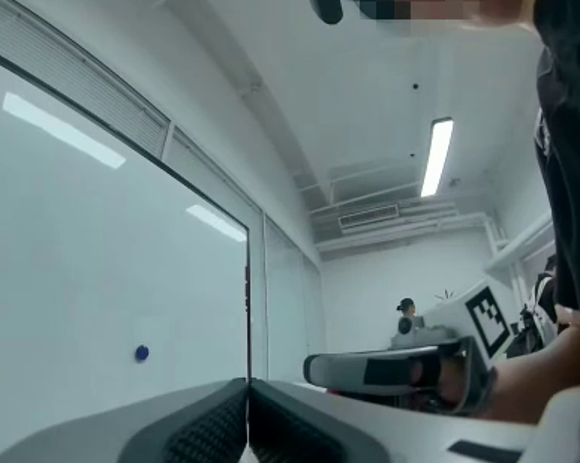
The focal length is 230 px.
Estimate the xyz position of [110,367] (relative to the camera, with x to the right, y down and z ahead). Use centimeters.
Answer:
(-32.5, 24.4, 28.3)

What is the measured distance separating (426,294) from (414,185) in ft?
5.796

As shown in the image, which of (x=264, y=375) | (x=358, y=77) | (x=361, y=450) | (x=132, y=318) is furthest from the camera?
(x=358, y=77)

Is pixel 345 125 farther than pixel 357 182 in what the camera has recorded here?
No

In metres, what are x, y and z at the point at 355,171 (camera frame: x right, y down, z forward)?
(0.979, -0.893, 3.384)

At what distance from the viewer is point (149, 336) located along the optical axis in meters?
0.387

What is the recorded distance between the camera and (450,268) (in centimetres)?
358.6

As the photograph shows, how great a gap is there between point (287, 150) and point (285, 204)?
76.1 cm

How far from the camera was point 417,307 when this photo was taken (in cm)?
344.5

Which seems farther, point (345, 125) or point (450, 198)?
point (450, 198)

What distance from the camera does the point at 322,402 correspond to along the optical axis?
0.233ft

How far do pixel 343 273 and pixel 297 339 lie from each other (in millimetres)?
2047

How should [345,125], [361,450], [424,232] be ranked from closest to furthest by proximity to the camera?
[361,450] → [345,125] → [424,232]

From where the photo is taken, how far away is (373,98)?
238.6 cm

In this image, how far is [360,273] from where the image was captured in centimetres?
402.3

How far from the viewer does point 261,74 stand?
2005 millimetres

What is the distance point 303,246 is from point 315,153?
1289 mm

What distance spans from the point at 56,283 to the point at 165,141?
104.5cm

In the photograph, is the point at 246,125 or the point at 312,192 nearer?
the point at 246,125

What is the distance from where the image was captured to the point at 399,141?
2947 mm

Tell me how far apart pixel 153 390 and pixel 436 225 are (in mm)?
4328

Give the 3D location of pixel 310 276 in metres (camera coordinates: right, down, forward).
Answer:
(0.327, 0.675, 3.402)

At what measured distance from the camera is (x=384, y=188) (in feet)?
12.373
